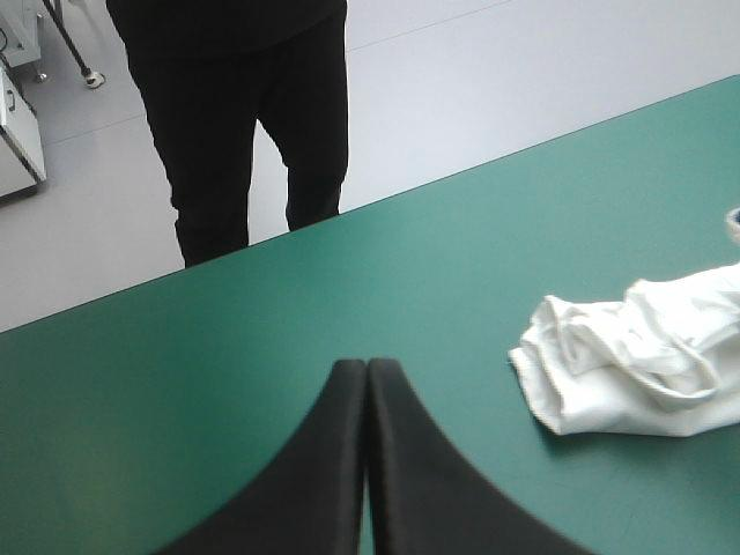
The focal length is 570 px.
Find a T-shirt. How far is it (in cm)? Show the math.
Pixel: (637, 364)
Opposite edges: (622, 301), (646, 434)
Size in the image = sqrt((646 - 622)^2 + (434 - 301)^2) = 135 px
Actual size: about 12.4 cm
Distance = focal length * actual size / size in the image = 570 * 12.4 / 135 = 52.4 cm
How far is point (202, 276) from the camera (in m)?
0.71
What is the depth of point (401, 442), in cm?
8.4
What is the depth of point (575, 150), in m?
0.77
